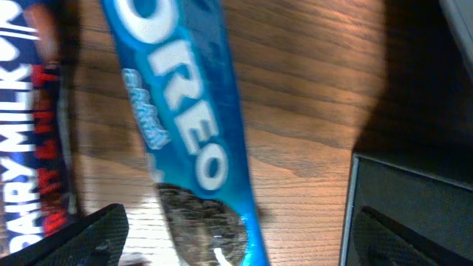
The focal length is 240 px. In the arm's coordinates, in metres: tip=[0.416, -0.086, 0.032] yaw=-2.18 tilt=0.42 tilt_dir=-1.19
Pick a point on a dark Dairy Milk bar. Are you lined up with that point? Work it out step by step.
Dark Dairy Milk bar: at (30, 133)
Going straight down, the gripper lands at: (234, 216)
Gap right in the image ≈ -0.074 m
Gap up in the image ≈ 0.033 m
Image right, in the arm's axes = (cos(yaw), sin(yaw)) = (cos(-2.18), sin(-2.18)) = (-0.572, -0.820)
Image up, in the arm's axes = (-sin(yaw), cos(yaw)) = (0.820, -0.572)
Move = gap right × image right + gap up × image up = -0.074 × (-0.572, -0.820) + 0.033 × (0.820, -0.572) = (0.069, 0.042) m
Target = tip + move = (0.416, -0.086) + (0.069, 0.042) = (0.485, -0.044) m
Distance to move = √(0.069² + 0.042²) = 0.081 m
Lined up (within 0.02 m)? 0.081 ≥ 0.02, so no
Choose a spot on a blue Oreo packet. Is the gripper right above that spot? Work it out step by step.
Blue Oreo packet: at (188, 111)
Going straight down, the gripper lands at: (234, 216)
Gap right in the image ≈ -0.018 m
Gap up in the image ≈ 0.042 m
Image right, in the arm's axes = (cos(yaw), sin(yaw)) = (cos(-2.18), sin(-2.18)) = (-0.572, -0.820)
Image up, in the arm's axes = (-sin(yaw), cos(yaw)) = (0.820, -0.572)
Move = gap right × image right + gap up × image up = -0.018 × (-0.572, -0.820) + 0.042 × (0.820, -0.572) = (0.045, -0.009) m
Target = tip + move = (0.416, -0.086) + (0.045, -0.009) = (0.461, -0.095) m
Distance to move = √(0.045² + (-0.009)²) = 0.046 m
Lined up (within 0.02 m)? 0.046 ≥ 0.02, so no
